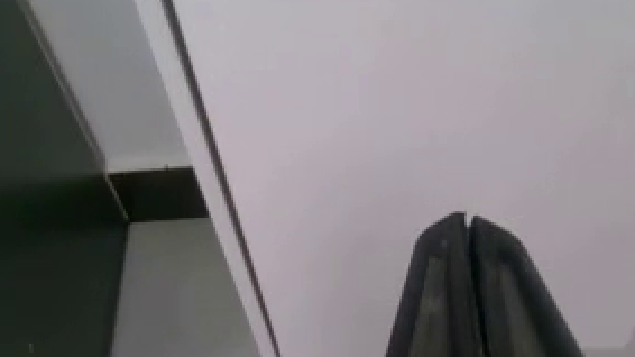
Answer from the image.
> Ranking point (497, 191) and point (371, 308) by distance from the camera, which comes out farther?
It's point (371, 308).
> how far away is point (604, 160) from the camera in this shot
Point (604, 160) sits about 16.5 in away.
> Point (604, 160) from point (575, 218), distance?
I get 2.2 in.
